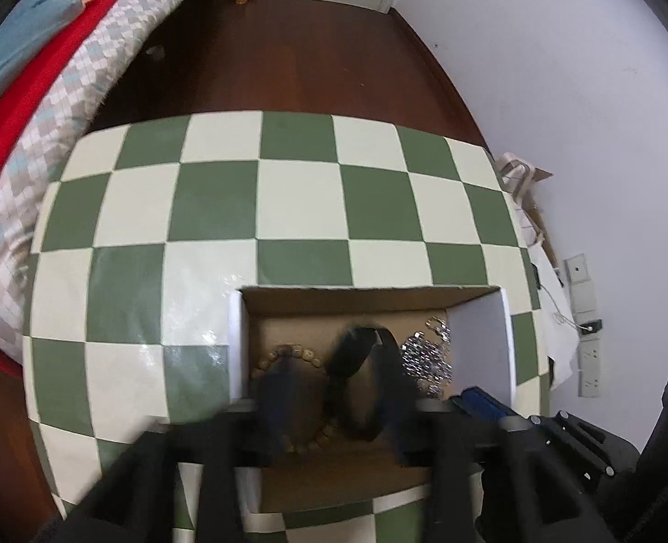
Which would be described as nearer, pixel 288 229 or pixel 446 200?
pixel 288 229

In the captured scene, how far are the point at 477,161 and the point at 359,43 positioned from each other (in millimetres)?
1310

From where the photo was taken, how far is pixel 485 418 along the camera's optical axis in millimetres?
120

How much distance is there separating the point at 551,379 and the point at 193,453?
79.2cm

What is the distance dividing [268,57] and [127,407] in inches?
49.90

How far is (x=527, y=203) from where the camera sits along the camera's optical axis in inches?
28.44

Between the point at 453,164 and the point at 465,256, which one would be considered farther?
the point at 453,164

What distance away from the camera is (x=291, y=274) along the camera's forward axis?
0.696 feet

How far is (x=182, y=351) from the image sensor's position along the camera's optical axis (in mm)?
175

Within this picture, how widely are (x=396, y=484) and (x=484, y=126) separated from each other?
124.0 cm

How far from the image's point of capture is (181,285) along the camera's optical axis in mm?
188

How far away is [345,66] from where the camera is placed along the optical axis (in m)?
0.993

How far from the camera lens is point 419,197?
0.268 meters

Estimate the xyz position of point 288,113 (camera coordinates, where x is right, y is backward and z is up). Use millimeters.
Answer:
(-48, -259, 168)

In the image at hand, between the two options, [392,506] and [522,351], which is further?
[522,351]

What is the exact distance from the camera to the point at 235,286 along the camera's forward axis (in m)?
0.199

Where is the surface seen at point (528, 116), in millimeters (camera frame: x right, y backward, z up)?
(695, -705, 561)
